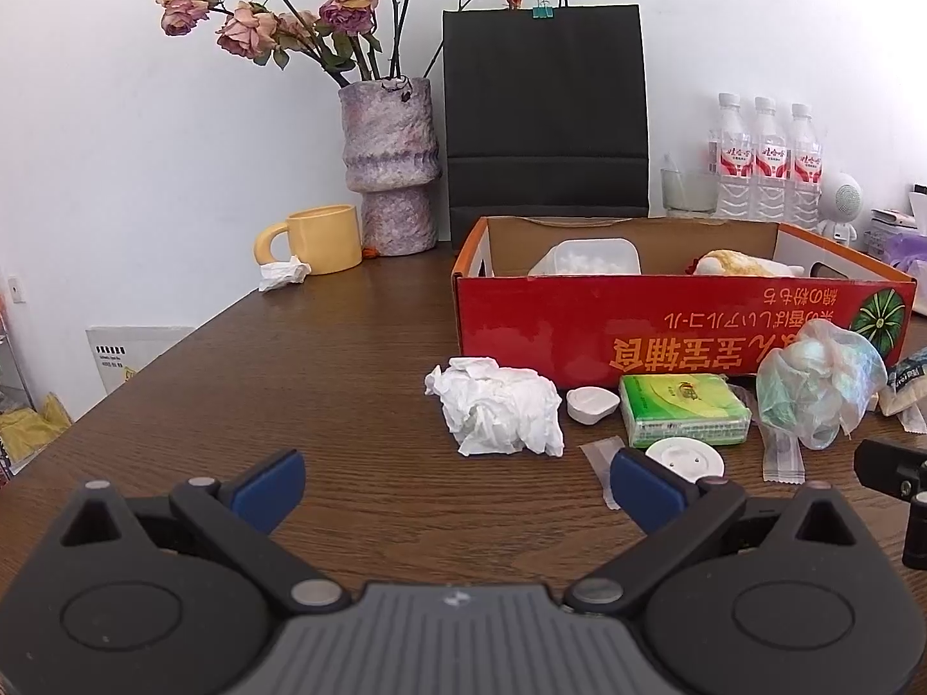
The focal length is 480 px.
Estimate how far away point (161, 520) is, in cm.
7.8
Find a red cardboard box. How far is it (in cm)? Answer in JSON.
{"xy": [580, 330], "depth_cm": 26.1}
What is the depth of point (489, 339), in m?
0.269
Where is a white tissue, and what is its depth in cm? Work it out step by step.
Position in the image: (498, 409)
Edge pixels: (442, 406), (558, 407)
Span in pixels = sqrt((558 - 442)**2 + (407 - 406)**2) = 116 px
Real span ~ 5.8 cm
Distance from the camera = focal length * real span / span in pixels = 480 * 5.8 / 116 = 24.0 cm
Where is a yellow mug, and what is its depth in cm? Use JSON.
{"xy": [323, 238], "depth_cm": 58.0}
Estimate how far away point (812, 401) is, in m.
0.201
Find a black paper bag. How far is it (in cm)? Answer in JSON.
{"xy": [544, 101], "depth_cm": 53.7}
